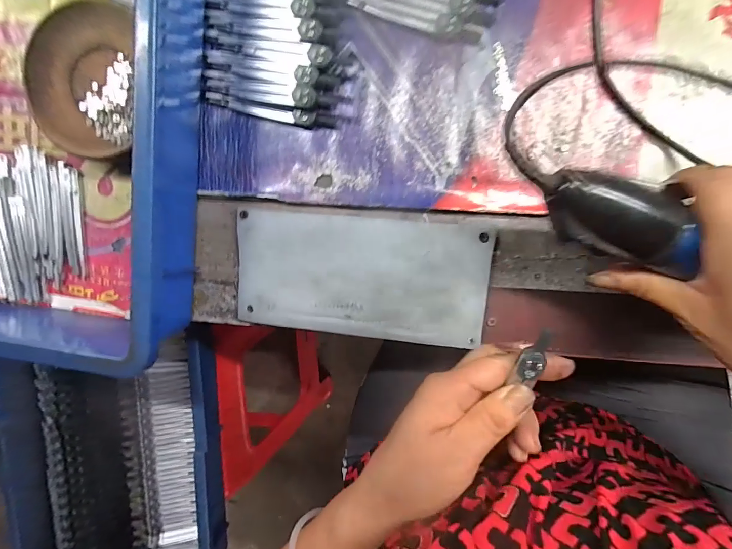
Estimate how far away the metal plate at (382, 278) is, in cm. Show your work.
Edges: (238, 260), (488, 289)
Actual span ≈ 20.1 cm
Apparent span = sqrt((488 - 238)^2 + (289 - 260)^2) = 252 px
Focal length ≈ 360 px
Distance = focal length * actual span / apparent span = 360 * 20.1 / 252 = 28.7 cm
